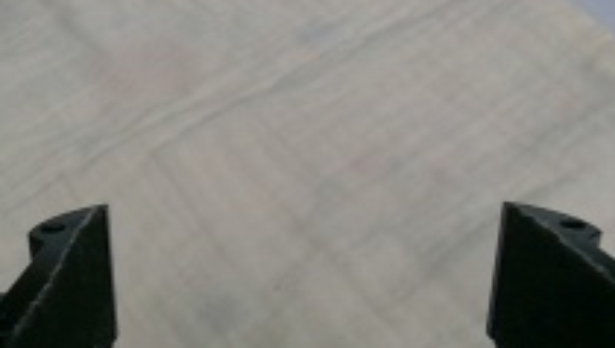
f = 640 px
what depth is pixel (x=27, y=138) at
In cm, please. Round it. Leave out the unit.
22

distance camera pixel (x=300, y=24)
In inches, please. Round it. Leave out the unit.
10

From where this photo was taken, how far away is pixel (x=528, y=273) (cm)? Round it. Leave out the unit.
10

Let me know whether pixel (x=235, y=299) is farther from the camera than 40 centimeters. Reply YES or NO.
NO.

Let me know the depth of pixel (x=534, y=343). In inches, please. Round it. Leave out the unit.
4

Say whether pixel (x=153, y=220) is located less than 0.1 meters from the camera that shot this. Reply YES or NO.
NO.

